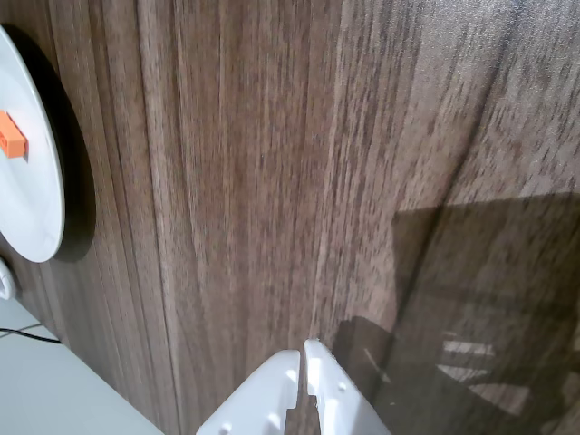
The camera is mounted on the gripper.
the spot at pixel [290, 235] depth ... 5 in
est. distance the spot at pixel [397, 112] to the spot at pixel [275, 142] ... 2 in
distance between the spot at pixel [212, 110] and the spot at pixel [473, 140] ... 4 in
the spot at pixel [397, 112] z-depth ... 4 in
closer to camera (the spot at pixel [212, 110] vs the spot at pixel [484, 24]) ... the spot at pixel [484, 24]
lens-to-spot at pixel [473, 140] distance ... 3 in
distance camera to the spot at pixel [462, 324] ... 4 in
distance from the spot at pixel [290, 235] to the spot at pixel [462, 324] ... 3 in
